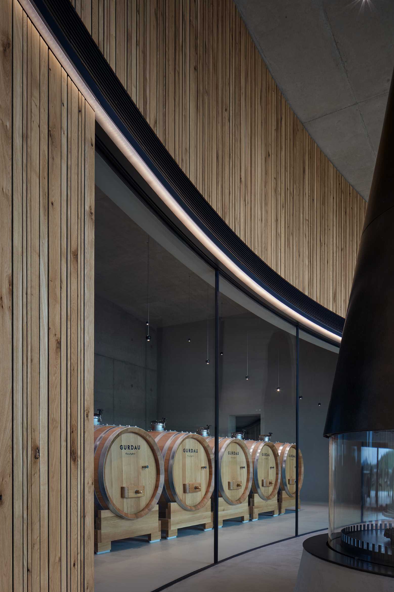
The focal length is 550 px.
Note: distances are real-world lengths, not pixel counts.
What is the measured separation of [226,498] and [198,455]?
80 centimetres

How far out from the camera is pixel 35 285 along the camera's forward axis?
237 cm

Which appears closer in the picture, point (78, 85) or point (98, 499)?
point (78, 85)

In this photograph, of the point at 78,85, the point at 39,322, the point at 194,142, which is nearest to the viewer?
the point at 39,322

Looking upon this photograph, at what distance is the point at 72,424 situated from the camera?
2612 mm

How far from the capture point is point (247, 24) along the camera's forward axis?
5.65 meters

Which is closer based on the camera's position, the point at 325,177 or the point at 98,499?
the point at 98,499

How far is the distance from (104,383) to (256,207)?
321 centimetres

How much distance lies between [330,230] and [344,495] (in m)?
4.91

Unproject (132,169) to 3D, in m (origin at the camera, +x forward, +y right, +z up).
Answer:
(3.62, -0.42, 0.82)

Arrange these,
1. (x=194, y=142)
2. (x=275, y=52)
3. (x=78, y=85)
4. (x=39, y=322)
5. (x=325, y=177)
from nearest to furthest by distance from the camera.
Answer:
(x=39, y=322) < (x=78, y=85) < (x=194, y=142) < (x=275, y=52) < (x=325, y=177)

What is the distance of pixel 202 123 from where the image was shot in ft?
14.8

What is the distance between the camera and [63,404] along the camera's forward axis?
2.56m

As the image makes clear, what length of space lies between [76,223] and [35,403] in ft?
3.11

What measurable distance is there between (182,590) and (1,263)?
295 centimetres

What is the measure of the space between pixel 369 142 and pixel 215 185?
375 cm

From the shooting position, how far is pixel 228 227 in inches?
188

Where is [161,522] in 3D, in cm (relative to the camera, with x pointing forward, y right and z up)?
(416, -27, -171)

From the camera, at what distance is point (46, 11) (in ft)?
7.87

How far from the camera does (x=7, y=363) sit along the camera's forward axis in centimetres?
214

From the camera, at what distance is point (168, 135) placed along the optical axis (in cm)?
384

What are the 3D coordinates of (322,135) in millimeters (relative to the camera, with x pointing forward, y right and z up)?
(7463, 1696, 2164)

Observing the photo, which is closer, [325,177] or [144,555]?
[144,555]
